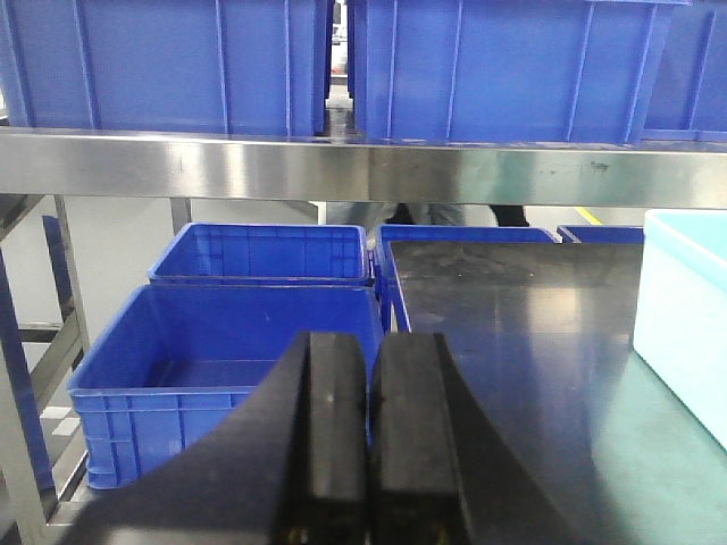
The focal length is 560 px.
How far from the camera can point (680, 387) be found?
0.356 m

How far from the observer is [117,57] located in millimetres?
565

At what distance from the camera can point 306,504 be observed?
8.0 cm

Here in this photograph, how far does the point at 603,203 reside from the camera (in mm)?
595

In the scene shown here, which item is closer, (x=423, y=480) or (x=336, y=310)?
(x=423, y=480)

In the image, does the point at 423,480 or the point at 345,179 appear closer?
the point at 423,480

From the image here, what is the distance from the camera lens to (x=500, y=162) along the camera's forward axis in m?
0.573

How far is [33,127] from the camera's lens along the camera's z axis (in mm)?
573

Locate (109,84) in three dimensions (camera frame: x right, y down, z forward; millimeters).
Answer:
(-245, -165, 573)

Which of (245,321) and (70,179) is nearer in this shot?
(70,179)

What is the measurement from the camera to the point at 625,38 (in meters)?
0.595

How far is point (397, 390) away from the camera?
0.097 meters

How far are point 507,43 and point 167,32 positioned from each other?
1.136 feet

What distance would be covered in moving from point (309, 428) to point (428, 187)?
503 millimetres

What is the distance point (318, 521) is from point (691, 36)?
2.646 feet

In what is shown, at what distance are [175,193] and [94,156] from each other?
0.082 metres

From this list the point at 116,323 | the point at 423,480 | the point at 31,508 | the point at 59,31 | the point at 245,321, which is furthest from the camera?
the point at 245,321

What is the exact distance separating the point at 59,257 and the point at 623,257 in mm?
1108

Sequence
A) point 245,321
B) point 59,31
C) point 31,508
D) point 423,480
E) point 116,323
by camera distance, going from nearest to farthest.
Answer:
point 423,480 → point 59,31 → point 31,508 → point 116,323 → point 245,321

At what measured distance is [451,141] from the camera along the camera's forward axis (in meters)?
0.622

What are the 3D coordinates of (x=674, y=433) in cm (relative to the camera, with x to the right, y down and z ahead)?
(18.9, 10.9, 33.2)

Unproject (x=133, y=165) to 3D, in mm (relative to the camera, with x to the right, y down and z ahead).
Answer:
(-214, -81, 556)

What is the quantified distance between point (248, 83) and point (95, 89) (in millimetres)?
153
